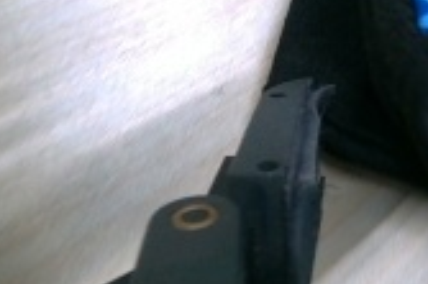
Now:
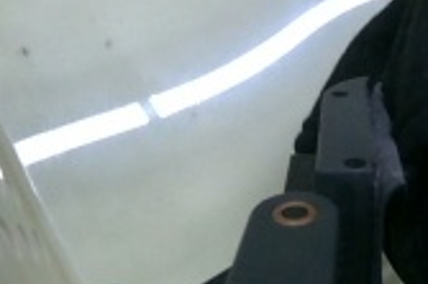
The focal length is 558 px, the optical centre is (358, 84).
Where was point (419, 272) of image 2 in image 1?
on the gripper
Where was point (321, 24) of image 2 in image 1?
out of view
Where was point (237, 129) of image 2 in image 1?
out of view
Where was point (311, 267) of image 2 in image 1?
on the gripper
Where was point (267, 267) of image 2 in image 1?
on the gripper
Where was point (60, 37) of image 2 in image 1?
out of view
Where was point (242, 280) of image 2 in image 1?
on the gripper
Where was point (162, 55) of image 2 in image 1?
out of view
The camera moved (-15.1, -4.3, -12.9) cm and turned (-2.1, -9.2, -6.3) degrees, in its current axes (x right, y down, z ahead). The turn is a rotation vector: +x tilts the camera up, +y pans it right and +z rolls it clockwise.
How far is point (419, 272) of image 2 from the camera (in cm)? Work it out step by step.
In image 1: it moves with the camera, so can't triangulate
Depth by eye ≈ 8.6 cm
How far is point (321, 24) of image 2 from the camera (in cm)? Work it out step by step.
In image 1: out of view, so can't triangulate
Depth by eye ≈ 19.7 cm
